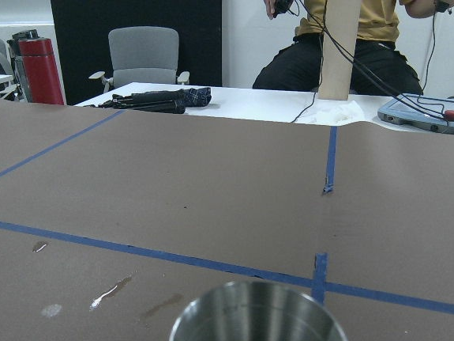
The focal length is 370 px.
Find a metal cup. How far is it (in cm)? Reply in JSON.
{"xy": [247, 330], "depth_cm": 12.7}
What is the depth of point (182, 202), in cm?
40.4
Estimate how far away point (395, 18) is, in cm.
146.8
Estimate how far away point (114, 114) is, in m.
0.710
